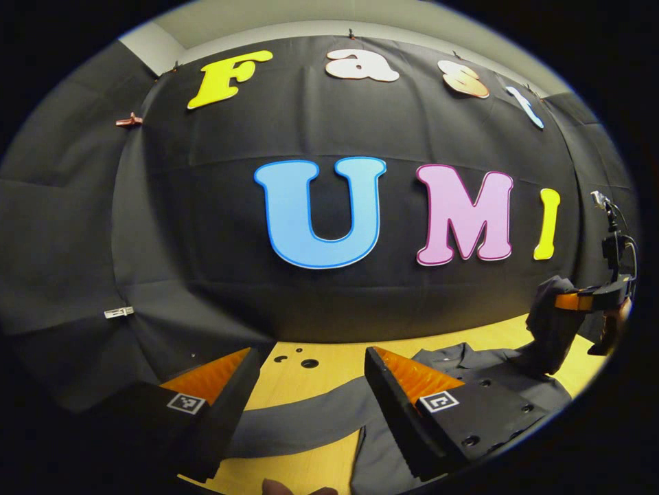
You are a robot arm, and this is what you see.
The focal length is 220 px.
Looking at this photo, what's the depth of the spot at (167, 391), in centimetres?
Approx. 5.4 centimetres.
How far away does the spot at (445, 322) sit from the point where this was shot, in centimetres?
Approx. 62.7 centimetres.
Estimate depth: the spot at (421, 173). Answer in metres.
Approx. 0.514 metres.
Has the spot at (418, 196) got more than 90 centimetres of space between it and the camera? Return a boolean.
False
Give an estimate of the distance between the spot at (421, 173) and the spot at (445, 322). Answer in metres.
Approx. 0.532 metres.
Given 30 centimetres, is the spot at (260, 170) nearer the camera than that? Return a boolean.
False
